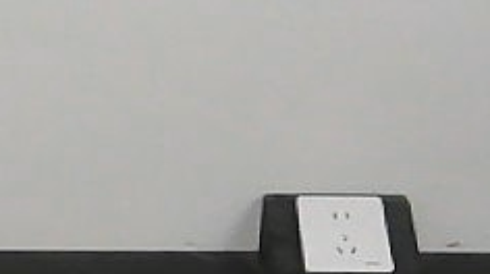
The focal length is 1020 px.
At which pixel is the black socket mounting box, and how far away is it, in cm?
(316, 245), 99.0 cm
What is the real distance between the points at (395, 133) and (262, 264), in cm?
18.6
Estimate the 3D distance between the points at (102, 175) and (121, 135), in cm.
4.7
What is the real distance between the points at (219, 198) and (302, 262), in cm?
11.7
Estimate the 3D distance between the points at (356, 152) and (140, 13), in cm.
26.1
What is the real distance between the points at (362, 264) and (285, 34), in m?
0.23
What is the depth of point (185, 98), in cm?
101.2
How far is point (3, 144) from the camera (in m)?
1.03
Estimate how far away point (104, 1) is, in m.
0.97
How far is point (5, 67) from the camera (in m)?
1.00
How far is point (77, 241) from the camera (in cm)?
107.8
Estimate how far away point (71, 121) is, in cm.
102.1
